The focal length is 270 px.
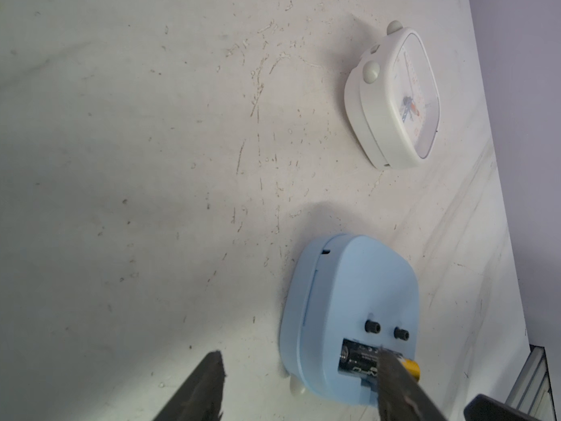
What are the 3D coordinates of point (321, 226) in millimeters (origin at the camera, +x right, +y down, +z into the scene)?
(30, 11, 193)

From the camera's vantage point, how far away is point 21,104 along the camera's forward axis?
11.5cm

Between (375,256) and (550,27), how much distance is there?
566 mm

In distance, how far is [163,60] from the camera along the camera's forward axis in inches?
5.79

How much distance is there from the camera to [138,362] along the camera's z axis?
0.12 m

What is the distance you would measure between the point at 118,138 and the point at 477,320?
0.41 meters

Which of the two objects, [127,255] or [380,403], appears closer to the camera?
[380,403]

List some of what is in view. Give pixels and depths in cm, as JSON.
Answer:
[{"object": "alarm", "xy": [362, 286], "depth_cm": 15.4}, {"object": "battery", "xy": [357, 362], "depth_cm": 14.5}]

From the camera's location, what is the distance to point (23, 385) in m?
0.10

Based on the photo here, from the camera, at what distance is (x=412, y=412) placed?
0.07 meters

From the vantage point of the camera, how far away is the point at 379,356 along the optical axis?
9.2 centimetres

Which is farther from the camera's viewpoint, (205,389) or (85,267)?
(85,267)

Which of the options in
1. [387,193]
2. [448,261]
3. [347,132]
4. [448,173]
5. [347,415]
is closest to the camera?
[347,415]

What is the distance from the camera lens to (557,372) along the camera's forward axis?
0.46 meters

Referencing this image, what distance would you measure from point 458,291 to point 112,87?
0.36 meters

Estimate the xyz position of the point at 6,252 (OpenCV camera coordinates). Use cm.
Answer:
(-9.9, 1.4, 10.7)

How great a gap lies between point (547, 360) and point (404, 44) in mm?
622

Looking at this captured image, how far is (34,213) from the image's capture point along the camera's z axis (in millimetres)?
113
